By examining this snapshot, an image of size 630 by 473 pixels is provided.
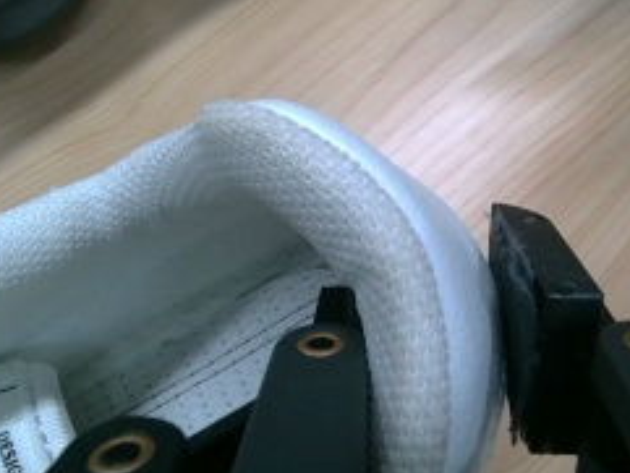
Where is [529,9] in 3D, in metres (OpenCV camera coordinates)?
(0.090, -0.096, 0.230)

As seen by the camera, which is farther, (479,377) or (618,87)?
(618,87)

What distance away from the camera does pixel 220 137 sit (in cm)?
8.7

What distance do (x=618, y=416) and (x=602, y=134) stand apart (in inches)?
7.00

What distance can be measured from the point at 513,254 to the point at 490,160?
0.13 m

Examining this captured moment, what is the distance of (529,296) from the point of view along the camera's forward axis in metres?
0.08

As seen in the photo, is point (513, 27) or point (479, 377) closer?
point (479, 377)

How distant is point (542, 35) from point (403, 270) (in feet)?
0.65

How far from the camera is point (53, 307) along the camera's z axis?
113 mm

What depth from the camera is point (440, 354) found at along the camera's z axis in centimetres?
6.7

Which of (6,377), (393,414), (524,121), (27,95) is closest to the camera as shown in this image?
(393,414)

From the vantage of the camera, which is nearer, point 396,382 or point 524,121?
point 396,382

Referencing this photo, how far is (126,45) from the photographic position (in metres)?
0.24

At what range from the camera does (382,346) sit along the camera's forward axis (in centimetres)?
7.1

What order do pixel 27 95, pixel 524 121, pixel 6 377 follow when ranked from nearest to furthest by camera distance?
pixel 6 377
pixel 524 121
pixel 27 95

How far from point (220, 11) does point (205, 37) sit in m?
0.01

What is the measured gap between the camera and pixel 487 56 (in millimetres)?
224

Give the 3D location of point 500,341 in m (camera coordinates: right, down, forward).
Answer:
(0.029, 0.016, 0.084)

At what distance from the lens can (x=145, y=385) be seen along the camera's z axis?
0.14 meters

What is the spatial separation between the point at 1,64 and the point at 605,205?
240 millimetres

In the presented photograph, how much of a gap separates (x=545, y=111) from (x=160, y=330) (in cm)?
16.4

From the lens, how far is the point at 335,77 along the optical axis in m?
0.23

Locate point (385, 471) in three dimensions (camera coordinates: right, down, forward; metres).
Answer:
(0.009, 0.029, 0.068)
